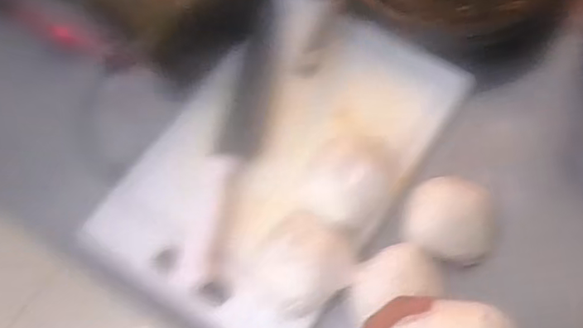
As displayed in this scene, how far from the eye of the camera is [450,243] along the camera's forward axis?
0.51 m

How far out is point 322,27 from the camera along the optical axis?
599 mm

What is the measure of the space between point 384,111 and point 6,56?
860 mm

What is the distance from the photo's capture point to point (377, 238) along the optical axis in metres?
0.55

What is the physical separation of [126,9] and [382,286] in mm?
320

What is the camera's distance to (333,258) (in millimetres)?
529

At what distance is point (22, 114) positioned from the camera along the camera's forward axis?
1187 mm

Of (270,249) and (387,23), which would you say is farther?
(387,23)

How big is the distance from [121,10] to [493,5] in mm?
372

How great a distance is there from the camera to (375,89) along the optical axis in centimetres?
59.0

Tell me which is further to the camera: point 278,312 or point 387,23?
point 387,23

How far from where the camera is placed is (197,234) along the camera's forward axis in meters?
0.57

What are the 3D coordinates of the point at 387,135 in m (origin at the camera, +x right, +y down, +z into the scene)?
(0.099, -0.029, 0.579)

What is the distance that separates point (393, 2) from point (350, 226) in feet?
0.81

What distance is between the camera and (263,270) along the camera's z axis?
51.9cm

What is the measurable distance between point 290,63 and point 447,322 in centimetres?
34.5

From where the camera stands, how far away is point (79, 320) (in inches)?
61.08

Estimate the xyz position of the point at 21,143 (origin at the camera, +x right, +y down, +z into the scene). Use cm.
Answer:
(-46.5, -3.8, 117.9)

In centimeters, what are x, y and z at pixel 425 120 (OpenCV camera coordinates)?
(13.9, -4.5, 57.5)

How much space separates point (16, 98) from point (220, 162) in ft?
2.42
